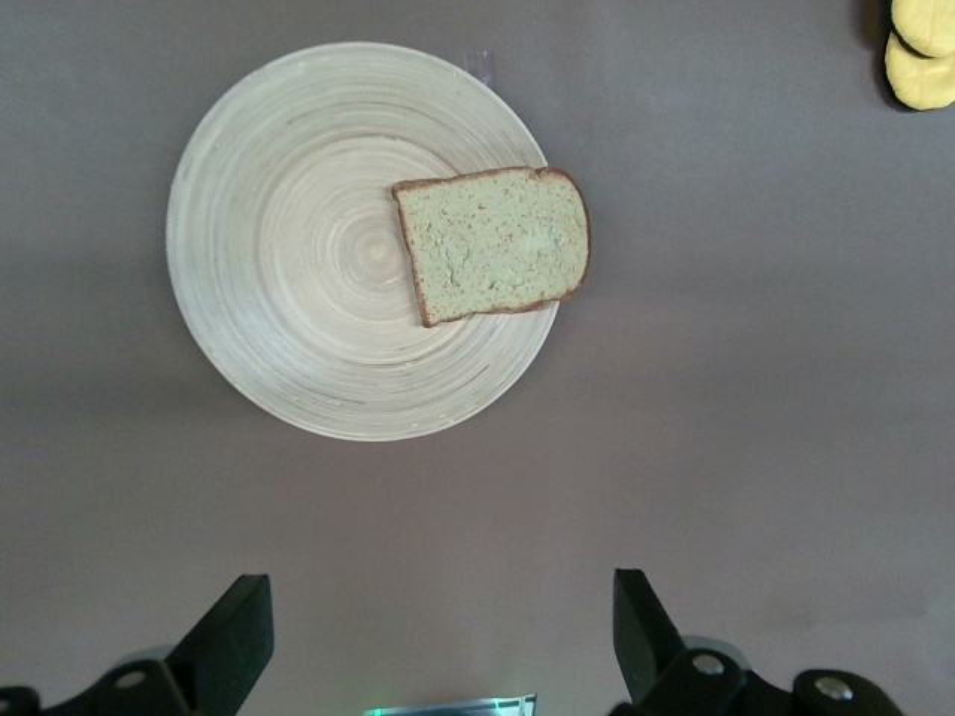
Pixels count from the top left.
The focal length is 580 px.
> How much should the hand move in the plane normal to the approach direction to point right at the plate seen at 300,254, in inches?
5.3 inches to the left, then 4.9 inches up
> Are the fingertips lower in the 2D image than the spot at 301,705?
No
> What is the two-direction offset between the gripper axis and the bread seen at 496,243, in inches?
0.8 inches to the right, then 5.1 inches up
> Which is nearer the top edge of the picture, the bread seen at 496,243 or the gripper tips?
The bread seen at 496,243
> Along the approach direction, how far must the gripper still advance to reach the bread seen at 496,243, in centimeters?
Approx. 29.8 centimeters
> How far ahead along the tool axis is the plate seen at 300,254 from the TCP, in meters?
Approx. 0.310 meters
